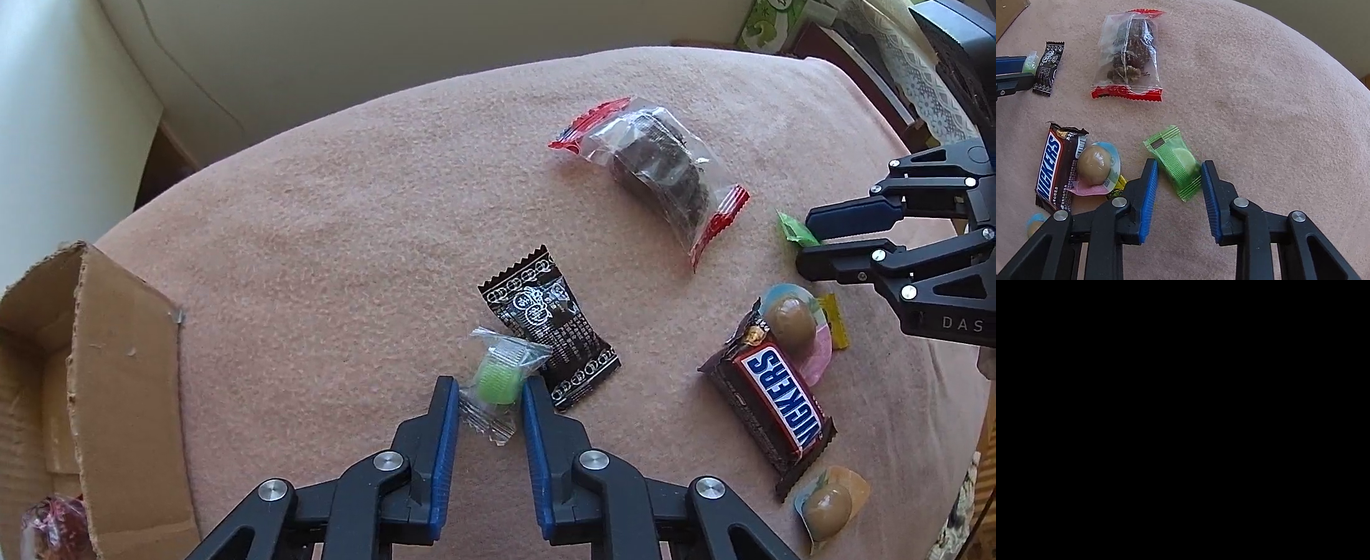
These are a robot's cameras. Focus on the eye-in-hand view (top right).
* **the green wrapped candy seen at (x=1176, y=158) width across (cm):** 2.0
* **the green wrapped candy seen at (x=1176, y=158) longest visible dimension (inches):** 1.8
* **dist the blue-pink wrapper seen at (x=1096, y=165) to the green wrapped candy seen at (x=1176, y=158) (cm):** 5.2
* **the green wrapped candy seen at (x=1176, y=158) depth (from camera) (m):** 0.119
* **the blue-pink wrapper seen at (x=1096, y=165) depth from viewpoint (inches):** 4.5
